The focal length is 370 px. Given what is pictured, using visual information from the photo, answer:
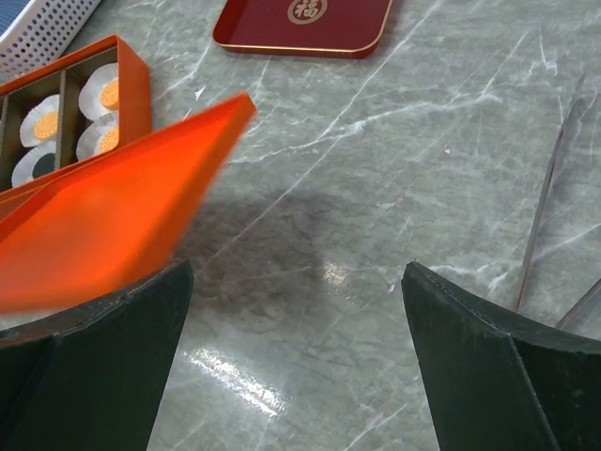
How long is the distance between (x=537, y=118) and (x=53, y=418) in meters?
0.429

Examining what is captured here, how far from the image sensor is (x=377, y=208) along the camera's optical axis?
378 mm

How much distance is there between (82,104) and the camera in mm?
528

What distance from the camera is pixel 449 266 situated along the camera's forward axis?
1.114ft

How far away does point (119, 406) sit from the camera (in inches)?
3.75

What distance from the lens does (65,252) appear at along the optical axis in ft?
0.819

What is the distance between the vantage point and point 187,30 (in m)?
0.556

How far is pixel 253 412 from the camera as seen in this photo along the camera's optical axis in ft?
1.124

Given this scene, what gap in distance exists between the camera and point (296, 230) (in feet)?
1.292

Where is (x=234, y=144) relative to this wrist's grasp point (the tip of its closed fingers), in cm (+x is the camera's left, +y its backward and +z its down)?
(5.0, -12.8, -7.8)

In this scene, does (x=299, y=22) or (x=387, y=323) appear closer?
(x=387, y=323)

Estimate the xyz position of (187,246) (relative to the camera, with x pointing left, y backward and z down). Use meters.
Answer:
(0.139, -0.425, 0.027)

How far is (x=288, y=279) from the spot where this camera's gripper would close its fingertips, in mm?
232

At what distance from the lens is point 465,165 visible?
1.207 ft

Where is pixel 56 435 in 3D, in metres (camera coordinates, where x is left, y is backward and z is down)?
(0.051, -0.074, 0.043)

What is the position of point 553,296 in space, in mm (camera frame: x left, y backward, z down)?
(-208, -308, 61)

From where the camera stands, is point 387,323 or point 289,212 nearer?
point 387,323

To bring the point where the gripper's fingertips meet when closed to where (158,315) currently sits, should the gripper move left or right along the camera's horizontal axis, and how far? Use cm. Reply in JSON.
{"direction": "left", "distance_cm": 4.3}

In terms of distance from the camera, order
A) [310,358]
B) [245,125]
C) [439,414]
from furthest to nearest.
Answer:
[310,358], [245,125], [439,414]

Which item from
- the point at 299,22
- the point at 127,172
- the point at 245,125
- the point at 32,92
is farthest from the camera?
the point at 32,92

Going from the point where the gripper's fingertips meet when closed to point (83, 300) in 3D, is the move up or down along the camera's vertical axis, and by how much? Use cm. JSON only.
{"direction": "down", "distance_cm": 2.1}

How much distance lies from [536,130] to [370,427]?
12.60 inches

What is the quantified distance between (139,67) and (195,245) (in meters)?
0.285

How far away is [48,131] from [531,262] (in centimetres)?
64.1

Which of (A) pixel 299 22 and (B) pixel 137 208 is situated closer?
(B) pixel 137 208

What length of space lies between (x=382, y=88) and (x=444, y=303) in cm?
37.2

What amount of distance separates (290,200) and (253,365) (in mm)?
174
